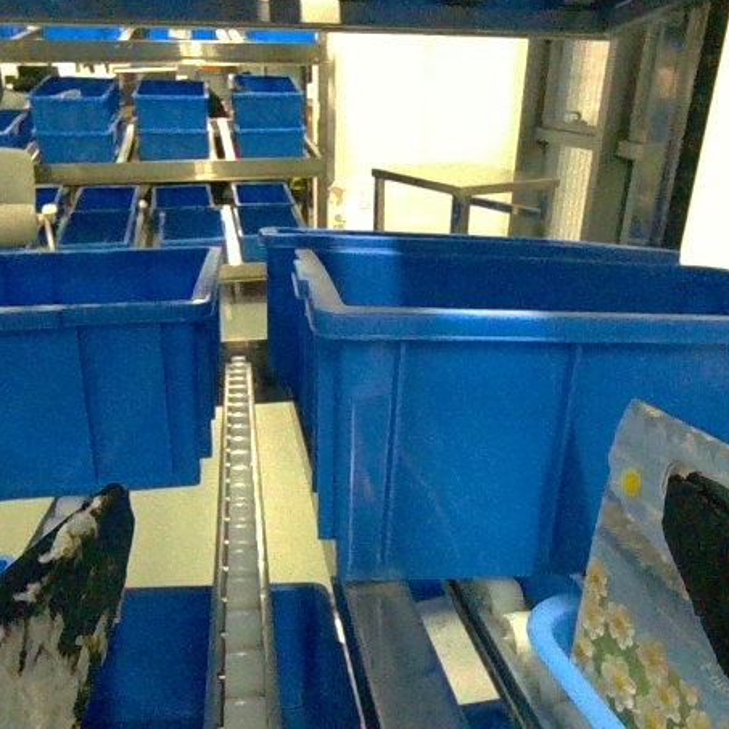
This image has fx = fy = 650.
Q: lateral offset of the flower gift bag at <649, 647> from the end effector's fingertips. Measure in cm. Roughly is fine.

Right 12cm.

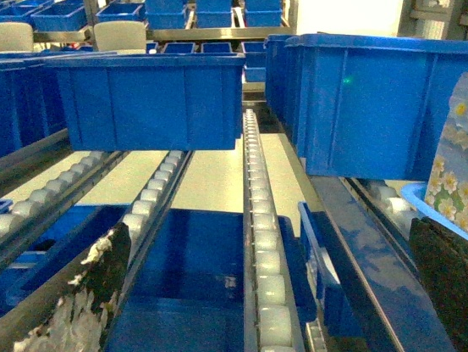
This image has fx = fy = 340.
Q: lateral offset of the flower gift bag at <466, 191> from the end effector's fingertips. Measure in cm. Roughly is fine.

Right 19cm.

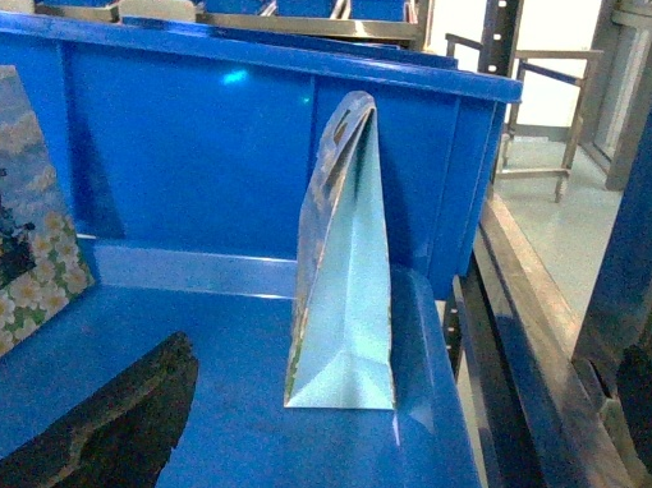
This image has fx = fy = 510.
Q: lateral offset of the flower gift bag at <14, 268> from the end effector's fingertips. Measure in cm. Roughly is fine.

Left 22cm.

